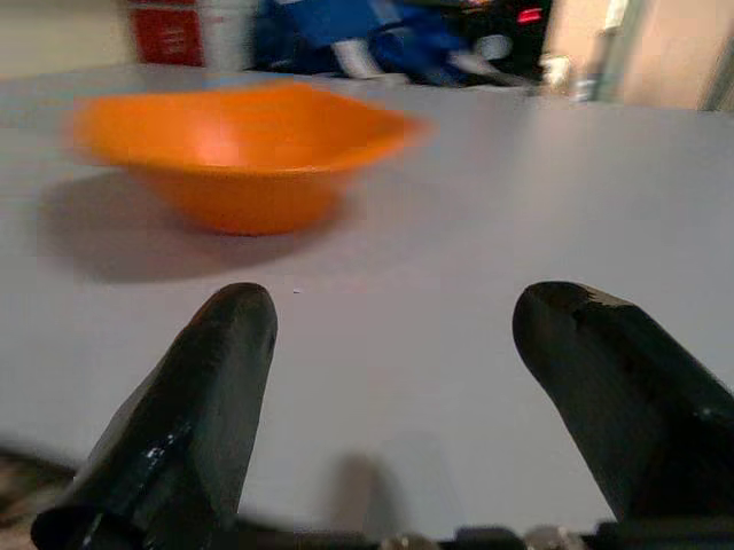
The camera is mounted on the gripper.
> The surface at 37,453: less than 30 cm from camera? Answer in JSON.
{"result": true}
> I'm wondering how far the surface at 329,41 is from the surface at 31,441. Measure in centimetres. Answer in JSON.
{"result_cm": 82.8}
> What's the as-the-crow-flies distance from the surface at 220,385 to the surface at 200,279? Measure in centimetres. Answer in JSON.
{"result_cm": 16.4}
